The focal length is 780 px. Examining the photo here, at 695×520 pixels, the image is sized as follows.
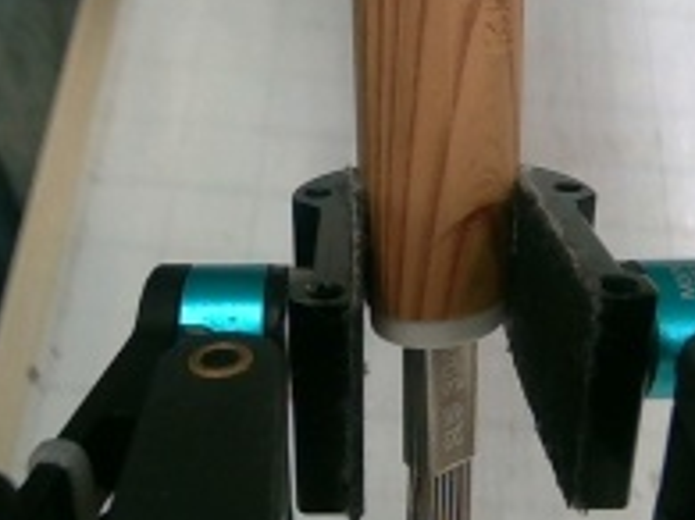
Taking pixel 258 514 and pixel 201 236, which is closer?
pixel 258 514

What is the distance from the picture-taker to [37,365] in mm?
201

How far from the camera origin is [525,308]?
0.283 ft

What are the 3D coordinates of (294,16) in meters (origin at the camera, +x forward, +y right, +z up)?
(0.243, -0.017, 0.078)

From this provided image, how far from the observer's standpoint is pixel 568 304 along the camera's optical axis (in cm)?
7.6

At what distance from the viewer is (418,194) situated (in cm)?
8.3

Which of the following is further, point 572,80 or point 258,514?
point 572,80

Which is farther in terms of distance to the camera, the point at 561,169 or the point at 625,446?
the point at 561,169

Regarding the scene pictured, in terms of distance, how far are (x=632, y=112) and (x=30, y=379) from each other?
189 mm

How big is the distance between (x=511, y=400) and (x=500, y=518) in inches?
1.14

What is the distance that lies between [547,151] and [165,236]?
11.4cm

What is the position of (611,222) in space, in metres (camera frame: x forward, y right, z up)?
(0.223, 0.076, 0.011)

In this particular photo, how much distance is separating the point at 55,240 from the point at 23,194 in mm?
123

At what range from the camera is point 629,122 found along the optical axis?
0.772 feet

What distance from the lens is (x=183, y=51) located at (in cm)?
23.6

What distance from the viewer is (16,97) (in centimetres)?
32.3

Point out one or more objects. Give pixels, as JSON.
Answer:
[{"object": "handle", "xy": [436, 48]}]

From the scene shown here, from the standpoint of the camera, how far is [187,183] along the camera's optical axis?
22.0 cm
